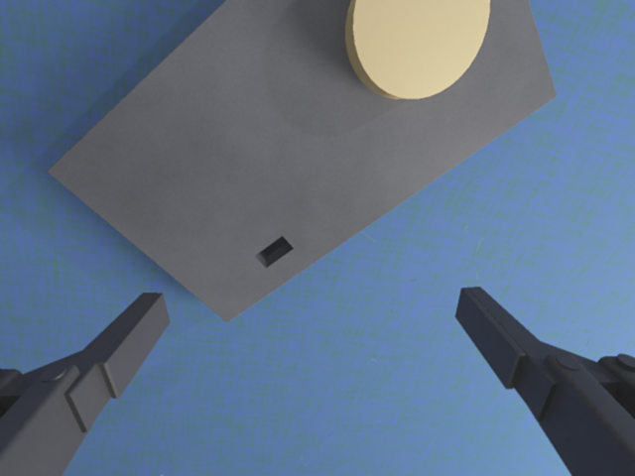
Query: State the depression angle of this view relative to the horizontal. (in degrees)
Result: 64
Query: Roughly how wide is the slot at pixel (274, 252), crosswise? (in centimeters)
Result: 1
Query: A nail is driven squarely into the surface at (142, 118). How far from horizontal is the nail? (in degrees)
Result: 90
